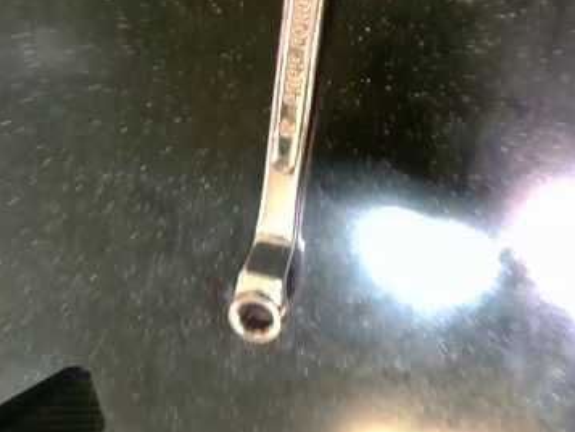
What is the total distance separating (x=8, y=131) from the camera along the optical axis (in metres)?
0.198

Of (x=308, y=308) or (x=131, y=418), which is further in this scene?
(x=131, y=418)

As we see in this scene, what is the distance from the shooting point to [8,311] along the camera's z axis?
0.717 feet

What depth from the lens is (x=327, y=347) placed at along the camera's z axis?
0.613 feet

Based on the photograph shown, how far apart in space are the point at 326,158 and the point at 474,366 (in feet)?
0.287

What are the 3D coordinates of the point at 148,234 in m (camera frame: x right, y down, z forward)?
(-0.049, 0.007, 0.194)

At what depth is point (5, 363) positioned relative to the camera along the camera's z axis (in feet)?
0.742

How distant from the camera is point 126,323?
206 mm

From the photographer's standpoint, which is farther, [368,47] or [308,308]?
[308,308]

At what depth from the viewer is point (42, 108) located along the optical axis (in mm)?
192

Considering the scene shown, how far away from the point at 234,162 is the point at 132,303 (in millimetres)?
70

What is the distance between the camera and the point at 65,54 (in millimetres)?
184

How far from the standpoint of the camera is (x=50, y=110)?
19.2 centimetres

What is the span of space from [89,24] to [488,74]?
130 mm

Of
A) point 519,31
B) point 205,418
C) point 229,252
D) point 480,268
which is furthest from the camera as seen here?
point 205,418

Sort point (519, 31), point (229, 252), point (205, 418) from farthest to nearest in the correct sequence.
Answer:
1. point (205, 418)
2. point (229, 252)
3. point (519, 31)

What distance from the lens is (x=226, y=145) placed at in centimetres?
17.6

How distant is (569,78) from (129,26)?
5.43 inches

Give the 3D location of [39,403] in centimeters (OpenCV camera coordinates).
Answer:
(-4.0, 3.0, 8.9)

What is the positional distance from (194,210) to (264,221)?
27mm

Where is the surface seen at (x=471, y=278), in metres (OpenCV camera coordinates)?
(0.061, 0.020, 0.167)

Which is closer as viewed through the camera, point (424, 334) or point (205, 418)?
point (424, 334)

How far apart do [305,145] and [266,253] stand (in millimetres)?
38
